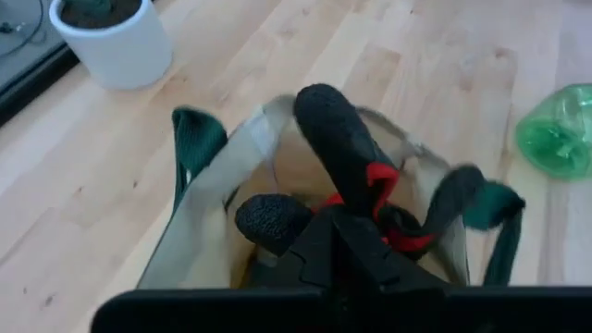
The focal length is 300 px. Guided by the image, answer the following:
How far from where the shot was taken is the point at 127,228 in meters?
0.26

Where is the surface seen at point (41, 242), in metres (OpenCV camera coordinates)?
(-0.221, 0.063, 0.255)

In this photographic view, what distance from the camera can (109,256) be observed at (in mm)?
252

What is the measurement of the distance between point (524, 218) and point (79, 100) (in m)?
0.48

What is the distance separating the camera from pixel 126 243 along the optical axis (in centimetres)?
25.7

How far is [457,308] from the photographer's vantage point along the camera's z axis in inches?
1.39

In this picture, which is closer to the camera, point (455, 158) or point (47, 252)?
point (47, 252)

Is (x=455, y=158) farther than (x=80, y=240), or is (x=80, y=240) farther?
(x=455, y=158)

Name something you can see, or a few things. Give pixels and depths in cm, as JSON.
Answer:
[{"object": "red-black glove", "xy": [376, 189], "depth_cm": 10.1}]

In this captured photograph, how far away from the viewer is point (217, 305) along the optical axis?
1.39 inches

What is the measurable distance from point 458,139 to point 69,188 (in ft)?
1.29

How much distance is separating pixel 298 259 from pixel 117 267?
241 mm

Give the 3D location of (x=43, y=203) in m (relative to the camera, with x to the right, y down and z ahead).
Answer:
(-0.234, 0.031, 0.271)

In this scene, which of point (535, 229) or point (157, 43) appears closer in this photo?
point (535, 229)

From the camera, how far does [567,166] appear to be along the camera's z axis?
29.2 cm

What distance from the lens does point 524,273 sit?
25.8 cm

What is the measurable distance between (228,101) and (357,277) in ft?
0.98

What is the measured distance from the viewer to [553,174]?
0.30 metres
